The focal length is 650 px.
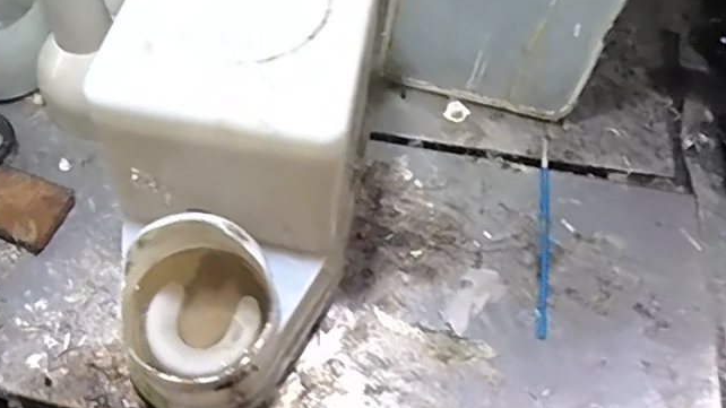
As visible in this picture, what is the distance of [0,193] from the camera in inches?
16.82

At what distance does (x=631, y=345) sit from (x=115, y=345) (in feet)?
1.041

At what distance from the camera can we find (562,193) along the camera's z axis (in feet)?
1.576

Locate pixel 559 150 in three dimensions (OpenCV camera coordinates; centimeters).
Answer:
(14.0, -3.9, 50.3)

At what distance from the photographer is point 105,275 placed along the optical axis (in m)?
0.410

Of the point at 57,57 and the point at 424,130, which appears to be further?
the point at 424,130

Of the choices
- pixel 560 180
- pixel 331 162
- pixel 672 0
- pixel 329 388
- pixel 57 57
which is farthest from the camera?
pixel 672 0

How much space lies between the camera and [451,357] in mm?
408

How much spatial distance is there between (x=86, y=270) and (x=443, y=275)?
0.237 m

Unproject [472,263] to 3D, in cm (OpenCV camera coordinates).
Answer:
(6.9, 4.0, 44.3)

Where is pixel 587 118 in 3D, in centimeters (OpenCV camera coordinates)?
(16.5, -6.5, 51.9)

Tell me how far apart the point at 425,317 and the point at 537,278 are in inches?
3.14

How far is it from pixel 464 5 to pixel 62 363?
355mm

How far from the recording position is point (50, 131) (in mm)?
471

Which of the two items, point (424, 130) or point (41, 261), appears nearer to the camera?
point (41, 261)

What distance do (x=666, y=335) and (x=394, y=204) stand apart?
18.4cm

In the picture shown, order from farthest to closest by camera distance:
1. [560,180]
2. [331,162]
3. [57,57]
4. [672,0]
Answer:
[672,0] > [560,180] > [57,57] > [331,162]

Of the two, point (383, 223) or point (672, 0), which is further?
point (672, 0)

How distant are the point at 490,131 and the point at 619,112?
0.324 feet

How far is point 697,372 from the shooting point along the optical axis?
0.419 meters

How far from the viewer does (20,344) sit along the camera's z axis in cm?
37.9

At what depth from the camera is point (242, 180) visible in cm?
33.8

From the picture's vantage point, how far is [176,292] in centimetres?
37.0
